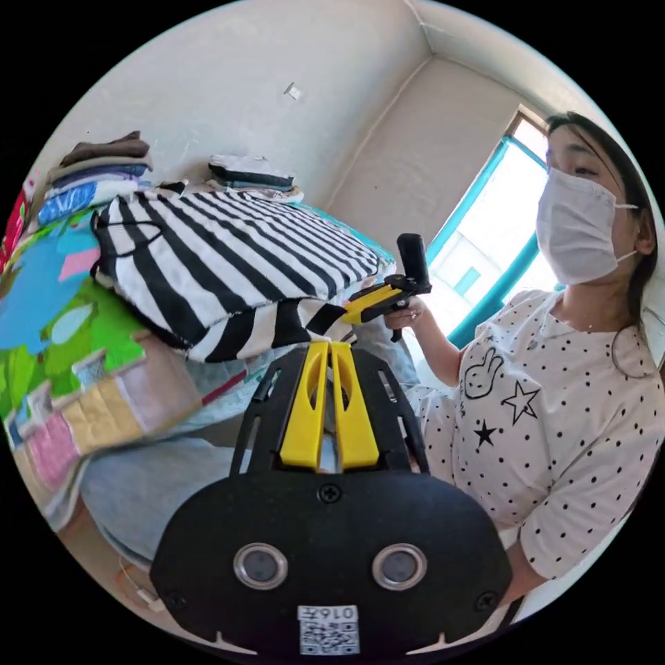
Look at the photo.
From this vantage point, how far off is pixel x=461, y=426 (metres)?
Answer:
Estimated at 0.242 metres.
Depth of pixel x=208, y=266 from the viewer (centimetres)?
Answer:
25.8 centimetres.
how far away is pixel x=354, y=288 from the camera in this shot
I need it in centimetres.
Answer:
50.8 centimetres from the camera.
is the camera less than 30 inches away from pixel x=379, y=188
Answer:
no
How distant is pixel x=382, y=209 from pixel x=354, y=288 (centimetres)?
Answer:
Somewhere around 174.4 centimetres.
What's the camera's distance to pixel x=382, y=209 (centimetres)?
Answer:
171.0 centimetres or so.
